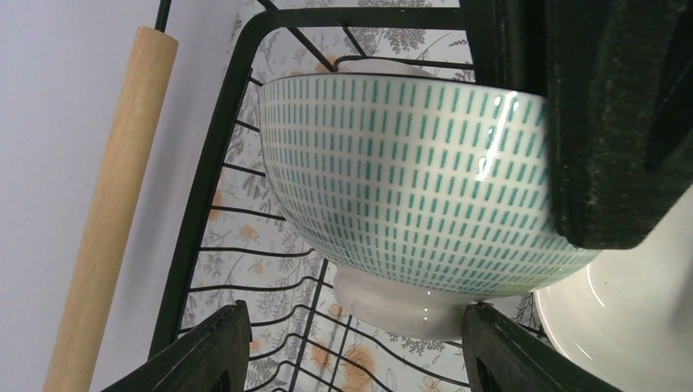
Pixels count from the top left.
The distance from the camera to pixel 347,109 is 2.5 inches.
In camera coordinates, the teal bowl seen at 409,180 has a depth of 2.4 inches.
Going straight from pixel 41,52 to the teal bowl seen at 409,180 covers 13.4 inches.
Pixel 486,188 has a depth from the camera of 2.4 inches.
The camera depth at pixel 6,207 is 10.8 inches.
